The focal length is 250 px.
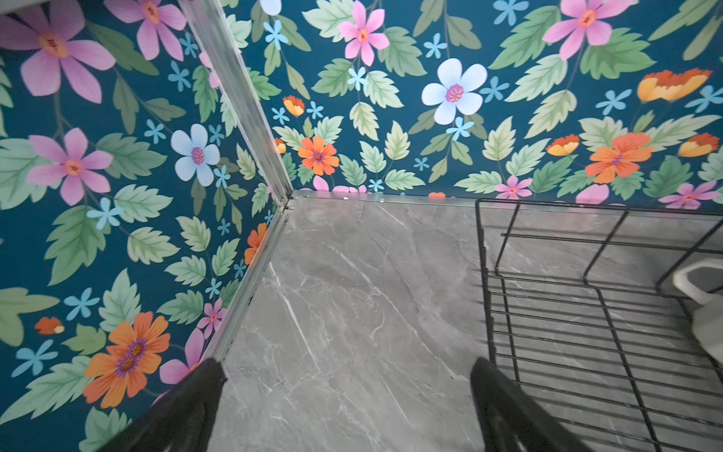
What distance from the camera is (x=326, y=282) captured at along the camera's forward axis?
0.42 metres

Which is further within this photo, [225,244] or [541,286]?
[225,244]

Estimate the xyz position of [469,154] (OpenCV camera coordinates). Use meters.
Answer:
(0.208, -0.118, 0.436)

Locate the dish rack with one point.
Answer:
(484, 274)

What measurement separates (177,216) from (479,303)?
45.3 cm

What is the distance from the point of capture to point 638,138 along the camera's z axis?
359 millimetres

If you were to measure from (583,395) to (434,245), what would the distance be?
0.791 feet

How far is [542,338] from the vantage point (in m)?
0.32

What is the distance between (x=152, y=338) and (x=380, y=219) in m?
0.39

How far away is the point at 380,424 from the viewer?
297 millimetres

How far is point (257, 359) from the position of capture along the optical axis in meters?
0.36

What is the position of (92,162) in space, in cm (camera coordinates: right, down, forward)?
(-27.9, -6.7, 27.4)

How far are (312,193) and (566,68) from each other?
1.485ft

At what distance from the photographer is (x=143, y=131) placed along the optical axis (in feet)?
1.05

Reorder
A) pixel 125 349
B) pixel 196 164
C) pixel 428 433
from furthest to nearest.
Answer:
pixel 196 164 → pixel 125 349 → pixel 428 433

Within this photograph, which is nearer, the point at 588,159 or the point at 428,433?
the point at 428,433

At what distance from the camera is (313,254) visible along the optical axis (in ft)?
1.51

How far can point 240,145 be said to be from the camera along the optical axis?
47.8 centimetres
